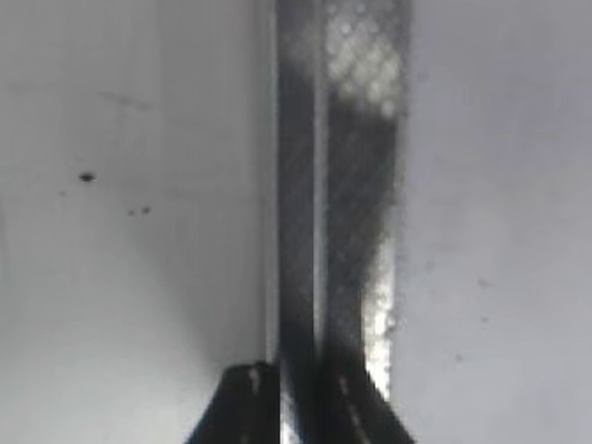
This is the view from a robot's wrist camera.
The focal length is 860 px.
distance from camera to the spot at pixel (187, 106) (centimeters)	9.9
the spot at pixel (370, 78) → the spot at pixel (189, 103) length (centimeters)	2.1
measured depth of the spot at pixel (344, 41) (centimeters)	9.8
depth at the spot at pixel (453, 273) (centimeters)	11.0
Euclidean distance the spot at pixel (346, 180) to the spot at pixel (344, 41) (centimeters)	1.7
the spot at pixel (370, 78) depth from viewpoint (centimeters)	10.0
